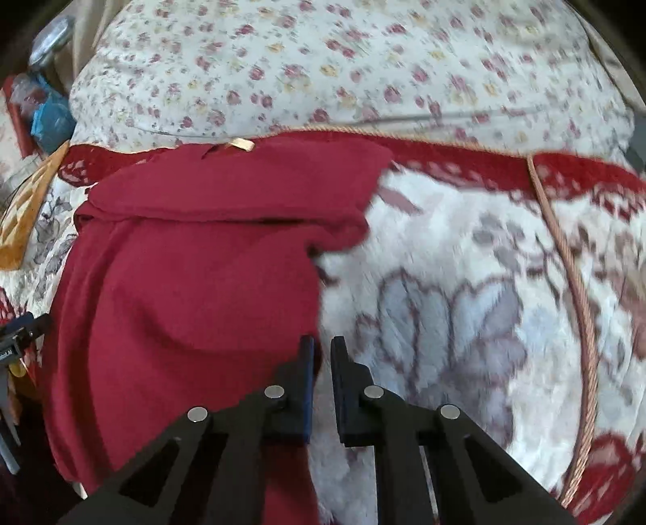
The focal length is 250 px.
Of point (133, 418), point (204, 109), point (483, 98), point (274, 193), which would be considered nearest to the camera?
point (133, 418)

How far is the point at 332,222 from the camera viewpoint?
15.7 cm

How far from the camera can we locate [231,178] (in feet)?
0.68

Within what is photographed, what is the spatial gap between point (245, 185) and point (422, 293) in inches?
6.48

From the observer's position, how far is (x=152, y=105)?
34.0 cm

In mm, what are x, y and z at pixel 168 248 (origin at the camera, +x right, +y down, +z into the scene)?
(-126, -25, 179)

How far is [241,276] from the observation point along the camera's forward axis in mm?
146

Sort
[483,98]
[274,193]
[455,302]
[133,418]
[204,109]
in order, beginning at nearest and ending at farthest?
[133,418]
[455,302]
[274,193]
[483,98]
[204,109]

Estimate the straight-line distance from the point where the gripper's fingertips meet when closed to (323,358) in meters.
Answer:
0.009

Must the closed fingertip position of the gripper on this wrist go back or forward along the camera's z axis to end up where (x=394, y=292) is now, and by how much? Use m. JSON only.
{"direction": "forward", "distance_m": 0.026}

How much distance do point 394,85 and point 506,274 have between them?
0.31 meters

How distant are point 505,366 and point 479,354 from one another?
0.02m

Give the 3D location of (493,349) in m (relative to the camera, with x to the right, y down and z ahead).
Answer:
(0.113, 0.046, 0.127)

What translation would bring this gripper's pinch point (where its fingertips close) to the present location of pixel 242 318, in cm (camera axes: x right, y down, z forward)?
(-4.4, -1.4, 0.5)

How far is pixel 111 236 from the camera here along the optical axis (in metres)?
0.19

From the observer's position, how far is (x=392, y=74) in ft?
0.87

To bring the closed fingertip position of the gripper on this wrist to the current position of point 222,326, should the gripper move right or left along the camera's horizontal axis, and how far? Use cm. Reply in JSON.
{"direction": "left", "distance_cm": 5.7}

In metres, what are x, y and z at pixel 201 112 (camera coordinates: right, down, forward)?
(-0.217, -0.304, 0.344)

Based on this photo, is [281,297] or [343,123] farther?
[343,123]

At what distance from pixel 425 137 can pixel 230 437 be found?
16.07 inches

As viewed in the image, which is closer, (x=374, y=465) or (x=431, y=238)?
(x=374, y=465)

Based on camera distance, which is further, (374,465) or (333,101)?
(333,101)

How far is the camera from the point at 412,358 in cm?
13.3

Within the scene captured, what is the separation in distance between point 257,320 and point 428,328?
0.334ft

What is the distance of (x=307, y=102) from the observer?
0.32 metres

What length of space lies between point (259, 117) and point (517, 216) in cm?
40.0

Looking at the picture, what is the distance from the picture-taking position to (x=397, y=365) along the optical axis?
13.1cm
